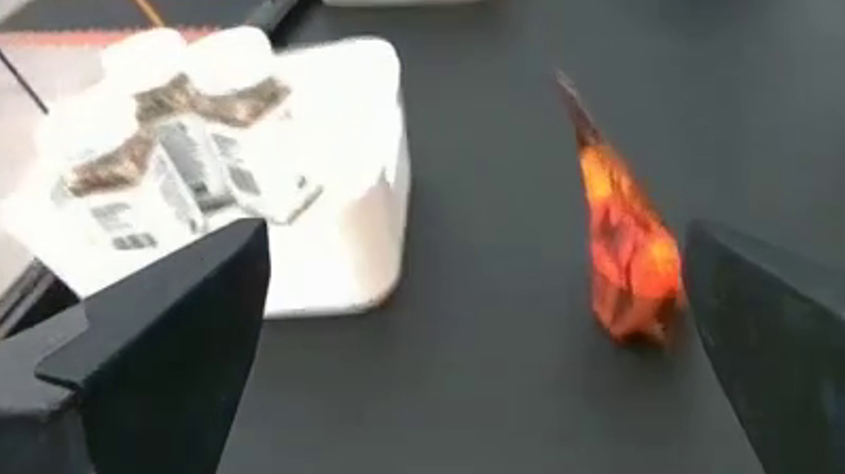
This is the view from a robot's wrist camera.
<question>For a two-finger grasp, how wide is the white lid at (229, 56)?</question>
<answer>1.7 inches</answer>
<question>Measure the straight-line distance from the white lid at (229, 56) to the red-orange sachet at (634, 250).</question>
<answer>8.8 inches</answer>
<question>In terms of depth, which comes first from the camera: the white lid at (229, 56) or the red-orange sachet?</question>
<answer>the red-orange sachet</answer>
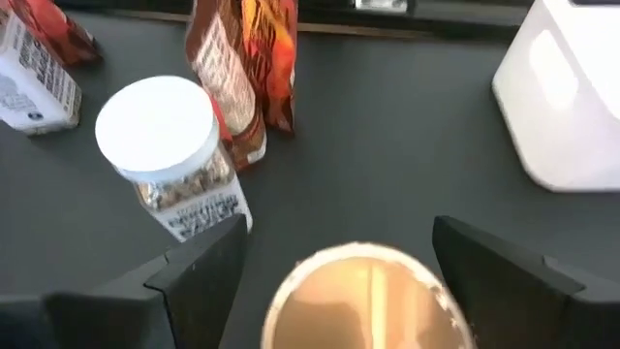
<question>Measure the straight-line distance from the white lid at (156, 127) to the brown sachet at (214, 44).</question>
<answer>2.3 inches</answer>
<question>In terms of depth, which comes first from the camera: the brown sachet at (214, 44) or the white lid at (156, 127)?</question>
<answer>the white lid</answer>
